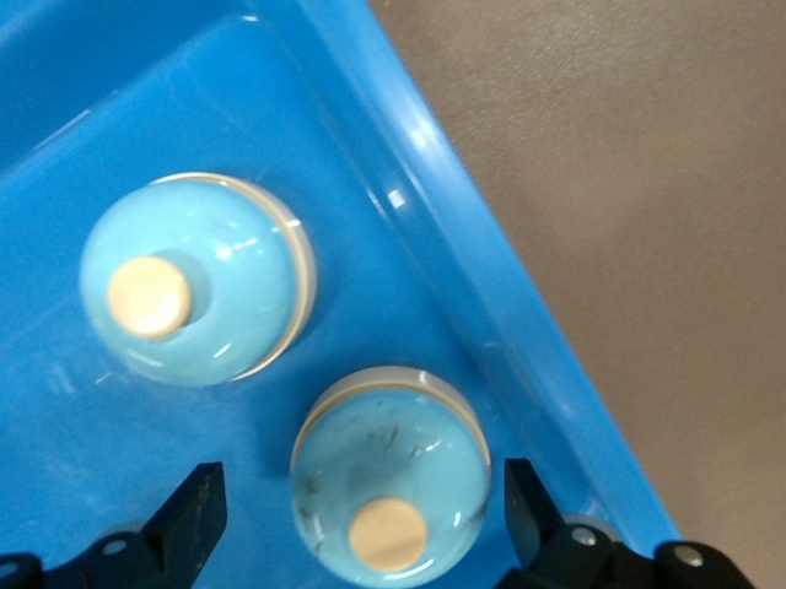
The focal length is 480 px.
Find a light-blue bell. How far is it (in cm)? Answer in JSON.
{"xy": [198, 276], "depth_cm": 11.7}
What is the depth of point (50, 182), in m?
0.155
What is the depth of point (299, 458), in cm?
14.3
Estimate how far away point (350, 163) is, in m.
0.149
